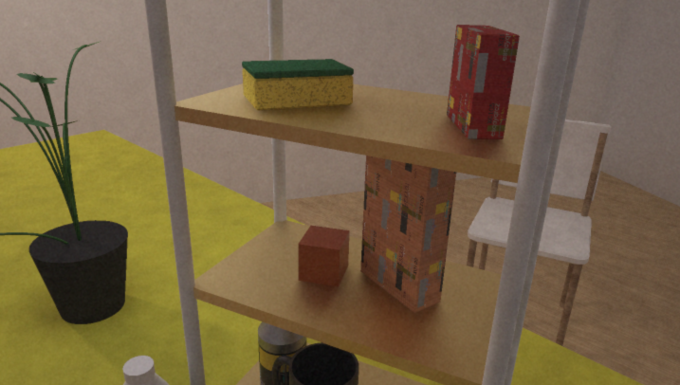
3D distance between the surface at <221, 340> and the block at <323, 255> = 33.3 cm.
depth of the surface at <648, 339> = 211.0 cm.
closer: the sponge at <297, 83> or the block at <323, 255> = The sponge.
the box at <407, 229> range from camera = 49.7 cm.
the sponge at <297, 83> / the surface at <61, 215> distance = 92.7 cm.
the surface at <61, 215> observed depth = 116.6 cm.
